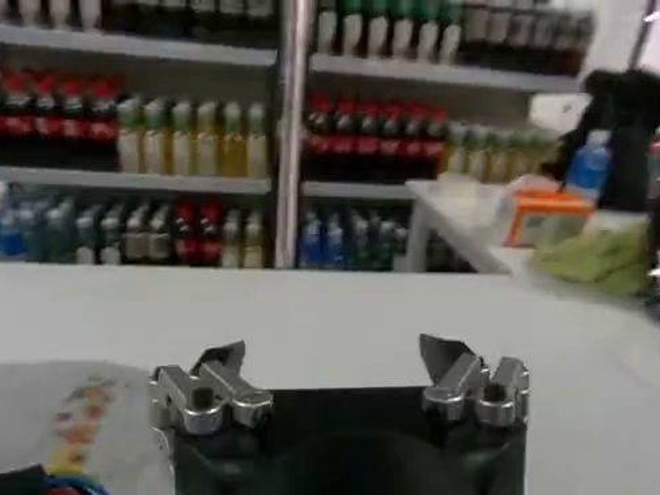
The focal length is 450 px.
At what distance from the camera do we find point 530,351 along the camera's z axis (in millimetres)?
511

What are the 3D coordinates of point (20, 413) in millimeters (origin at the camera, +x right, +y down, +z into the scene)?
(-254, 136, 355)

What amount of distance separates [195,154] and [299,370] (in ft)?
3.31

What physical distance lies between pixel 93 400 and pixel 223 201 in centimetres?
115.4

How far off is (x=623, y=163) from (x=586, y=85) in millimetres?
231

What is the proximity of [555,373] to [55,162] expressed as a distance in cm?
134.9

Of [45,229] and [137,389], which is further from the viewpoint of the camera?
[45,229]

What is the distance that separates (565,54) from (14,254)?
1783mm

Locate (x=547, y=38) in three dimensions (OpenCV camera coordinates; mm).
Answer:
(645, -618, 1327)

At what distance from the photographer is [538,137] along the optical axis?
1.42 metres

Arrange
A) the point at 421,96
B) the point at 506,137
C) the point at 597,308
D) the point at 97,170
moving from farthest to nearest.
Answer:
the point at 421,96 > the point at 506,137 > the point at 97,170 > the point at 597,308

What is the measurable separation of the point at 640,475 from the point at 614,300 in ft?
1.18

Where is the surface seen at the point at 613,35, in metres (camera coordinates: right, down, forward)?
(0.905, -0.674, 1.430)

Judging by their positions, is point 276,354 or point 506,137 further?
point 506,137

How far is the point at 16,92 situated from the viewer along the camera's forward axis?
1.20 meters

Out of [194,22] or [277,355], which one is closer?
[277,355]

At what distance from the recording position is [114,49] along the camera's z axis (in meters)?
1.19

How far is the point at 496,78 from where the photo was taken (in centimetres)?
132.0

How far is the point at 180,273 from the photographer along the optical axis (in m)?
0.60

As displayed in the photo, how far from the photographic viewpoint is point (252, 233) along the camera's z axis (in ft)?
4.59

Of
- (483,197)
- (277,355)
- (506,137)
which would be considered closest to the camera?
(277,355)

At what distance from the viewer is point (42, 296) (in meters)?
0.52

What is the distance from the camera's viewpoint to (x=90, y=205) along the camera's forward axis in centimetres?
143.1
